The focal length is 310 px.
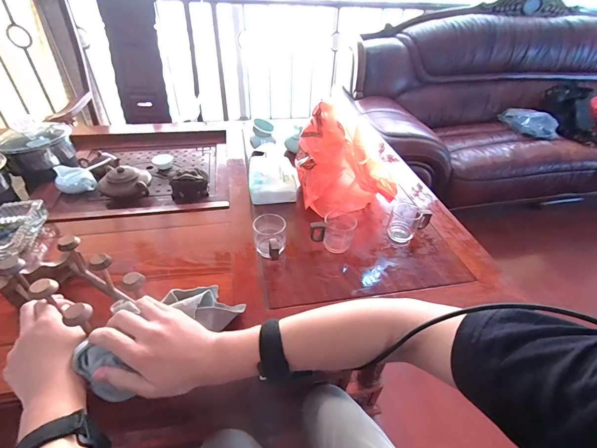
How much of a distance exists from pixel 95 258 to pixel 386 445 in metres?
0.612

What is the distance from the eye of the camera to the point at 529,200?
176.3 cm

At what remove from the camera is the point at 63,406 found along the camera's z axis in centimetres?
29.9

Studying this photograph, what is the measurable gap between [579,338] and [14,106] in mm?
2413

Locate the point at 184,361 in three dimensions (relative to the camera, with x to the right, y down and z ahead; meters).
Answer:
(-0.130, 0.157, 0.355)

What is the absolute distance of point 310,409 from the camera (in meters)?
0.786

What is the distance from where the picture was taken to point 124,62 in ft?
4.485

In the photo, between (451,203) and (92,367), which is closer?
(92,367)

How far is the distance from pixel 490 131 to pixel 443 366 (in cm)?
192.2

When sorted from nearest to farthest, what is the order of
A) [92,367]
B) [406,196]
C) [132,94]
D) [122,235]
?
[92,367]
[122,235]
[406,196]
[132,94]

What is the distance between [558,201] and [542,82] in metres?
0.746

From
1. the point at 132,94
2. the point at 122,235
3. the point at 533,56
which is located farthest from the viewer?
the point at 533,56

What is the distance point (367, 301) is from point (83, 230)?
581mm

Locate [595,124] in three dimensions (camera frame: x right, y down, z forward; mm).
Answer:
(1622, -541, 1691)

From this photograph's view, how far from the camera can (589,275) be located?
1655mm

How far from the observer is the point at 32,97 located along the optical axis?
1.702m

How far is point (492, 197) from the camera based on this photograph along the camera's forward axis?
5.564 ft

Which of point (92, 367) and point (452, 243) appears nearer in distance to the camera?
point (92, 367)

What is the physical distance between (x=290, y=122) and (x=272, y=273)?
1.885ft

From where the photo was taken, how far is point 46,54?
5.240 feet

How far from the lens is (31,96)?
1.694 meters

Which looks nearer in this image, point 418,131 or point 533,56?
point 418,131

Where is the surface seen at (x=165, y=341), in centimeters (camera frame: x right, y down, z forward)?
(-15.2, 13.5, 35.4)
